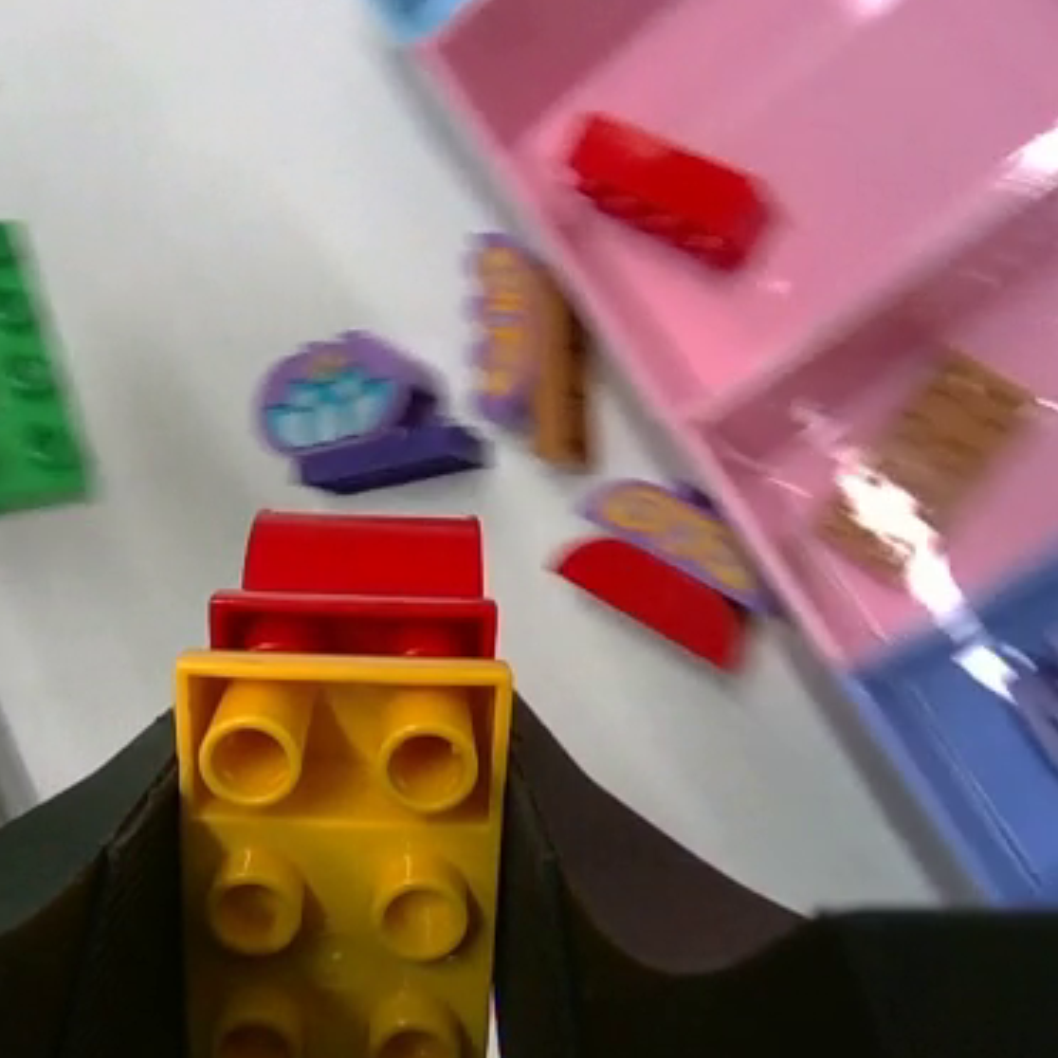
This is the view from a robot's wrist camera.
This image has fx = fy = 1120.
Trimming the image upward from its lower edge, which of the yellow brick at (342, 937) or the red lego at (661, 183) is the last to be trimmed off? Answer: The red lego.
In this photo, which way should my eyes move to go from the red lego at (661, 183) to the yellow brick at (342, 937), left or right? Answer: Left.
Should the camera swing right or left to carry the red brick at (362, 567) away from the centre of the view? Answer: Right.
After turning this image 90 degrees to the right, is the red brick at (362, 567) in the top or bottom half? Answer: Top.
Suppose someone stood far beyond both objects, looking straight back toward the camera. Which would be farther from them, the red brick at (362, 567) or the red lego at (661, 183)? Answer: The red brick.
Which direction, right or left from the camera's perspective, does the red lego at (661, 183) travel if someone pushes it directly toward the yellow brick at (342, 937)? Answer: Left.
